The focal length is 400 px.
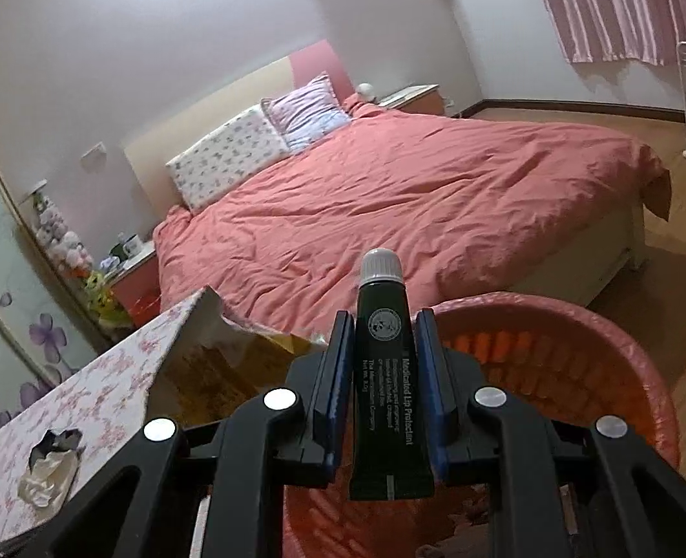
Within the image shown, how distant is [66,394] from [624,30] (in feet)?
8.56

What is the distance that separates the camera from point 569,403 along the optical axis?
313 millimetres

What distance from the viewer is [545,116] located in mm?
2314

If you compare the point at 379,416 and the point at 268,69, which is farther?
the point at 268,69

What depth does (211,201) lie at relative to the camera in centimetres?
211.1

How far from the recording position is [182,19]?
195.2 centimetres

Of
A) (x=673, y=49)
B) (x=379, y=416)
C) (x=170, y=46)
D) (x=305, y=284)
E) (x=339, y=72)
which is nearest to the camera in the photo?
(x=379, y=416)

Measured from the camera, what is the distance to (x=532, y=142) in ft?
3.37

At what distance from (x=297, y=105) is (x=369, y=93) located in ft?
1.72

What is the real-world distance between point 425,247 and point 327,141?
1420 millimetres

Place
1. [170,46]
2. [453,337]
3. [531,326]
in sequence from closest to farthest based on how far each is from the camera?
[531,326] → [453,337] → [170,46]

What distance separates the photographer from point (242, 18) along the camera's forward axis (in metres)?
2.08

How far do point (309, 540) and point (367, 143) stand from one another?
174.6 cm

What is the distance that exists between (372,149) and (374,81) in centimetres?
117.6

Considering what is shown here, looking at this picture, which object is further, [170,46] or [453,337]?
[170,46]

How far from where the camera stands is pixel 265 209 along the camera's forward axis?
1635 mm

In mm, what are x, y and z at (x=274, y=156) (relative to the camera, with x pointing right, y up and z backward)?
(-397, 681, -2176)

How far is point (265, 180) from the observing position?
2057 mm

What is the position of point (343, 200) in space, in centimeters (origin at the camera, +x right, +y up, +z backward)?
(0.0, 26.7, -135.4)

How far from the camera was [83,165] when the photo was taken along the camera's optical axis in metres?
2.06

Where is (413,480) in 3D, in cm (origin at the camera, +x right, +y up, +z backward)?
(1.4, -4.5, -8.0)

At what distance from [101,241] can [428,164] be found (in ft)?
6.93
